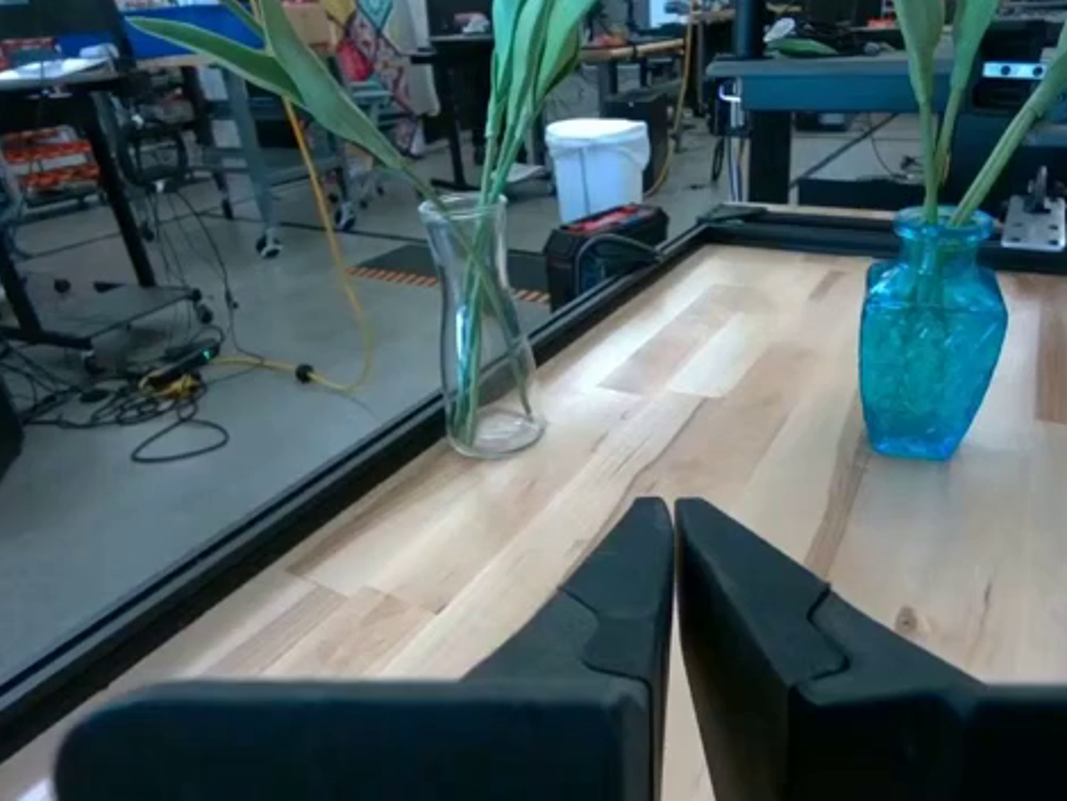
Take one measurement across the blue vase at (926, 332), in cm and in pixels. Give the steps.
Physical size ≈ 6.7 cm
Opposite edges: (861, 325), (1002, 342)
Size in the image = √((1002 − 861)² + (342 − 325)²) = 142 px
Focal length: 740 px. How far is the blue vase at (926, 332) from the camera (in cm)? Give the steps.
Depth = focal length × physical size ÷ size in the image = 740 × 6.7 ÷ 142 = 34.9 cm
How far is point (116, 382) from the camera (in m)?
2.584
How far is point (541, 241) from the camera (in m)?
3.586
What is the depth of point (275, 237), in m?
3.875
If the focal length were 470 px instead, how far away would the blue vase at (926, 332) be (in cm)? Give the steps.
Depth = focal length × physical size ÷ size in the image = 470 × 6.7 ÷ 142 = 22.2 cm
